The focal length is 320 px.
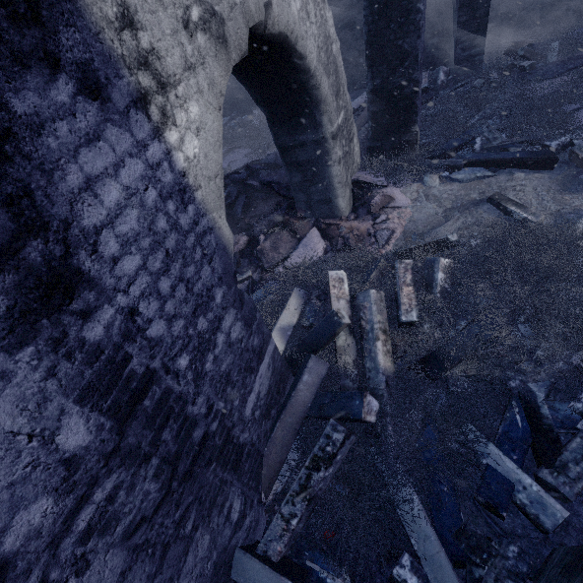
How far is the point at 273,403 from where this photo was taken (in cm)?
301

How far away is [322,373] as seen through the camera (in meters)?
3.03

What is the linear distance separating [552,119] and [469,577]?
6518mm

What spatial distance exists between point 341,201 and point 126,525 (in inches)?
180

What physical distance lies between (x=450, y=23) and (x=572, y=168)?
5.71 metres

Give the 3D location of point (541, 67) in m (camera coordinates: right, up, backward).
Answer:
(5.06, 4.54, -6.26)

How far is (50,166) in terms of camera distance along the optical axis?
1.13 m

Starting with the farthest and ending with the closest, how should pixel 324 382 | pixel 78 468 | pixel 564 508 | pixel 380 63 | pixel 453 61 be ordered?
pixel 453 61 → pixel 380 63 → pixel 324 382 → pixel 564 508 → pixel 78 468

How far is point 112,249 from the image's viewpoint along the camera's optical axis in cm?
136

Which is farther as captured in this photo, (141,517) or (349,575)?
(349,575)

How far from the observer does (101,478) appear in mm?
1410

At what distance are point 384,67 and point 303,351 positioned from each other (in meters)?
4.91

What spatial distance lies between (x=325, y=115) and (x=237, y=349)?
10.9 ft

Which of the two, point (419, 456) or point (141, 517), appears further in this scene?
point (419, 456)

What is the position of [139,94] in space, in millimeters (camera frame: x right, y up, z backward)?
(-711, 924, -1443)

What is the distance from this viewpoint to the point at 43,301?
1.11m

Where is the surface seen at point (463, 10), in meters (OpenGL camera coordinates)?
(3.69, 6.04, -6.59)

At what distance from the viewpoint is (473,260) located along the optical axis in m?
3.72

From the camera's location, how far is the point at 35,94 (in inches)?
41.7

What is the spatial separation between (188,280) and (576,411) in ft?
10.7

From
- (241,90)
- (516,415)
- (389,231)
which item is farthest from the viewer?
(241,90)

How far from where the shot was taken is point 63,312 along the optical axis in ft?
3.87

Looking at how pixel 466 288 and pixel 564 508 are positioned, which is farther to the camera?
pixel 466 288
